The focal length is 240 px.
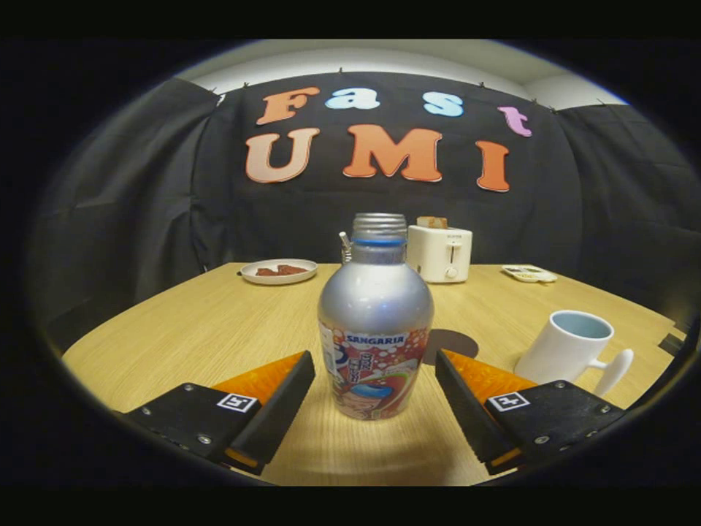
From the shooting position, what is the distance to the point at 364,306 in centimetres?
11.2

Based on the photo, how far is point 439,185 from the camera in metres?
0.695

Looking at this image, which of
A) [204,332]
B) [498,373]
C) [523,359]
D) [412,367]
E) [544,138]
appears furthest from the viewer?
[544,138]

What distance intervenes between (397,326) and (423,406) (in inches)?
4.42

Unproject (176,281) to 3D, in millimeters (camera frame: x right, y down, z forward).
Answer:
(-668, 71, 735)

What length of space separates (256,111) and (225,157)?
0.238 meters

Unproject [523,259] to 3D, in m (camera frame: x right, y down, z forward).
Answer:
(0.623, -0.021, 0.706)

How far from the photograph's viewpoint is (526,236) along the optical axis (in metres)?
0.684

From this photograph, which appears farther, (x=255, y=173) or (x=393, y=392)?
(x=255, y=173)

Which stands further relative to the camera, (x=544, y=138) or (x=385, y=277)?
(x=544, y=138)

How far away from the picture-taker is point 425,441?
0.114 metres

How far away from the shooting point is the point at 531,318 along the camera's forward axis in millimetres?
291

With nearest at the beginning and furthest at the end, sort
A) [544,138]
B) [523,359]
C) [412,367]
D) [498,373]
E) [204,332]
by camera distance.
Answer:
1. [498,373]
2. [412,367]
3. [523,359]
4. [204,332]
5. [544,138]

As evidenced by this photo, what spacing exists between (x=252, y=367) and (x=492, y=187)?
0.845 meters

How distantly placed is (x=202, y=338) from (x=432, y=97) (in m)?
0.987

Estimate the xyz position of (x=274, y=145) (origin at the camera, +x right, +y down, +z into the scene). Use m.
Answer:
(-0.273, -0.477, 0.720)

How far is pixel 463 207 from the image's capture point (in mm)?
699

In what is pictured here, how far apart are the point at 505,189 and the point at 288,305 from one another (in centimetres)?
78.2

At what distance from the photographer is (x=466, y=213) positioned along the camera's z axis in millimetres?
703

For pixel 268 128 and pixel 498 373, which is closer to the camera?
pixel 498 373

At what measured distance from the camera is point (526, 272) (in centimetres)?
49.9

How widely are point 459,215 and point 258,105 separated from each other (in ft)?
2.913

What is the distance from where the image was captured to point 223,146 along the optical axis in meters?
0.721
